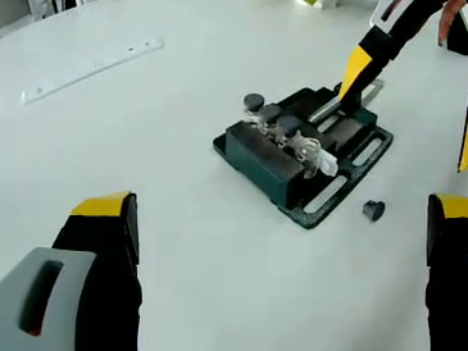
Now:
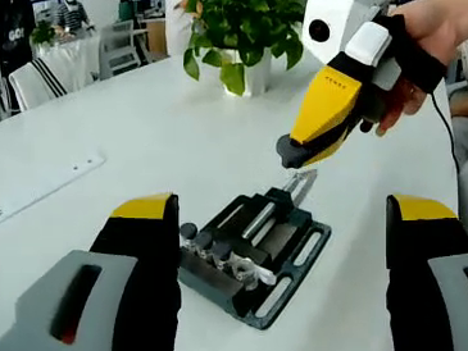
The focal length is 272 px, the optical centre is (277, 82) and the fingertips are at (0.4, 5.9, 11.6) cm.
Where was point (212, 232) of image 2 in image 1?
[280, 107]
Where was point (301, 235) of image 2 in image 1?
[364, 136]
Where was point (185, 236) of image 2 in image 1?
[248, 107]
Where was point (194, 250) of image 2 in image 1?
[254, 124]
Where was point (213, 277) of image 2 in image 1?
[271, 155]
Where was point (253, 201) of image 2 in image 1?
[318, 94]
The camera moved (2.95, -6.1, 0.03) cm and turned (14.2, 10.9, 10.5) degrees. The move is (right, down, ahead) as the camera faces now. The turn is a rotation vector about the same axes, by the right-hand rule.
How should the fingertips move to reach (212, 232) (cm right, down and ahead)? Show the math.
Same point in image 1: (280, 107)
Lens distortion: too large to triangulate
Depth ≈ 24.3 cm
Right of the camera ≈ -6.7 cm
Down from the camera ≈ 15.4 cm
Offset = (right, down, depth) - fingertips = (-6.7, 15.4, 24.3) - (0.4, 5.9, 11.6) = (-7.1, 9.5, 12.7) cm
Between the fingers? no
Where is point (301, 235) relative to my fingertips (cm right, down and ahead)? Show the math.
Same point in image 1: (364, 136)
Lens distortion: too large to triangulate
Depth ≈ 27.3 cm
Right of the camera ≈ 2.8 cm
Down from the camera ≈ 17.3 cm
Offset = (right, down, depth) - fingertips = (2.8, 17.3, 27.3) - (0.4, 5.9, 11.6) = (2.4, 11.4, 15.7) cm
Between the fingers? no
